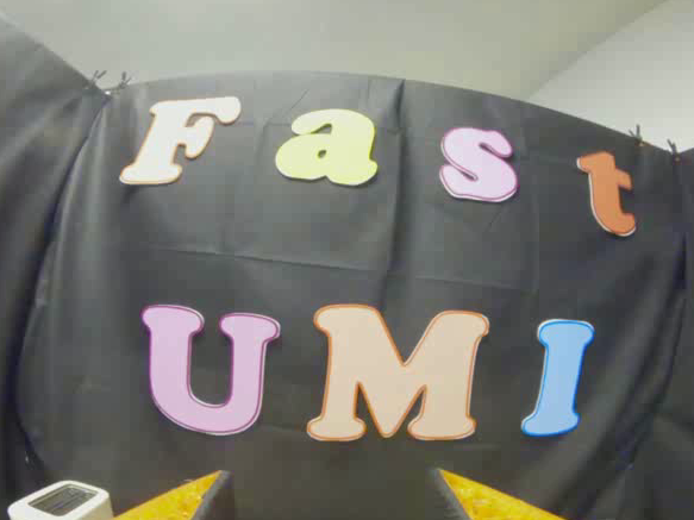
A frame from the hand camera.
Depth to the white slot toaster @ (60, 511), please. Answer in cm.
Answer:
Roughly 40.6 centimeters from the viewpoint.
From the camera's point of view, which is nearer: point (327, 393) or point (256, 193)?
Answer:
Pretty sure it's point (327, 393).
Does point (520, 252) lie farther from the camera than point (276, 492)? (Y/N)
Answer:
Y
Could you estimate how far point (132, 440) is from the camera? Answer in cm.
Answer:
About 68.5 centimeters.
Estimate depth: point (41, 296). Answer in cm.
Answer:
It's 76.1 centimeters away.
